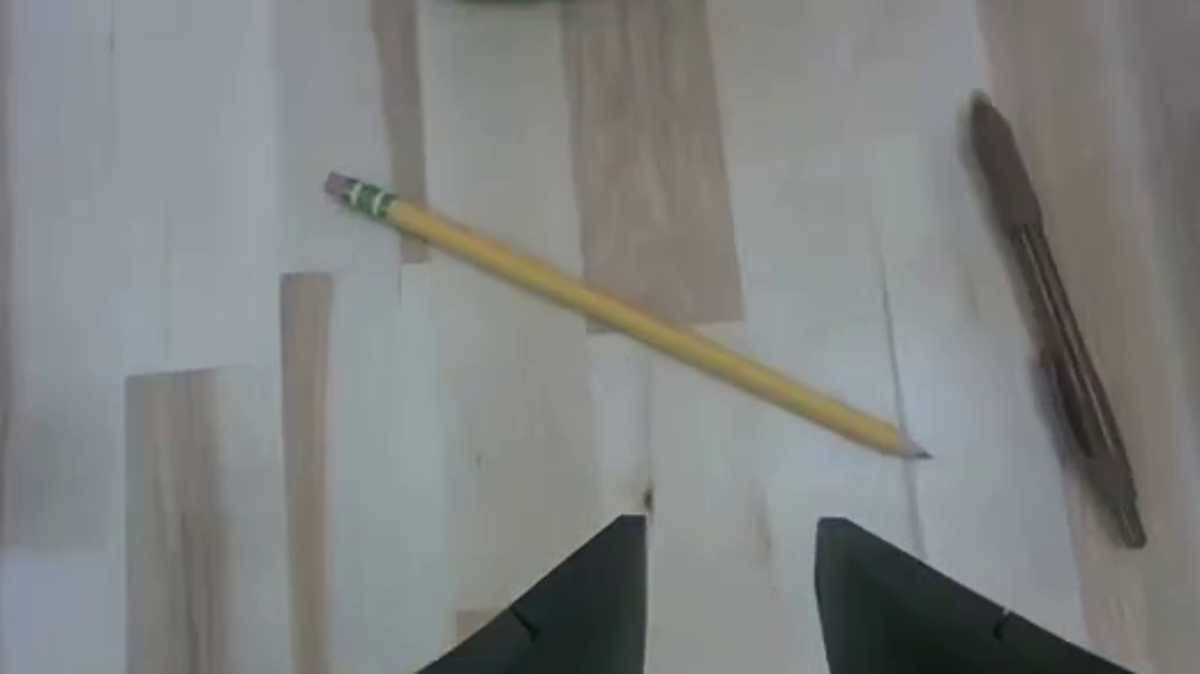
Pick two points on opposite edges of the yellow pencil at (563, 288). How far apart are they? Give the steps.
True size ≈ 19.2 cm
Edges: (329, 180), (924, 456)
Apparent size = √((924 − 329)² + (456 − 180)²) = 656 px
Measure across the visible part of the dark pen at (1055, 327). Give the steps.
True size ≈ 14.3 cm
Edges: (974, 96), (1132, 546)
Apparent size = √((1132 − 974)² + (546 − 96)²) = 477 px
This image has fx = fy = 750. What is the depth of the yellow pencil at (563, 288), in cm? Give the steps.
Depth = focal length × true size ÷ apparent size = 750 × 19.2 ÷ 656 = 22.0 cm
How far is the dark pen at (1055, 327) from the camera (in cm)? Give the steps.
Depth = focal length × true size ÷ apparent size = 750 × 14.3 ÷ 477 = 22.5 cm
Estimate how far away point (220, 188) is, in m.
0.220
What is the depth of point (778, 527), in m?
0.214
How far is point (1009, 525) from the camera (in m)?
0.217
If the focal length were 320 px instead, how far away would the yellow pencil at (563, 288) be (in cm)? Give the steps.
Depth = focal length × true size ÷ apparent size = 320 × 19.2 ÷ 656 = 9.4 cm
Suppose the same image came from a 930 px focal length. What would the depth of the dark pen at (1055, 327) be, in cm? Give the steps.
Depth = focal length × true size ÷ apparent size = 930 × 14.3 ÷ 477 = 27.9 cm
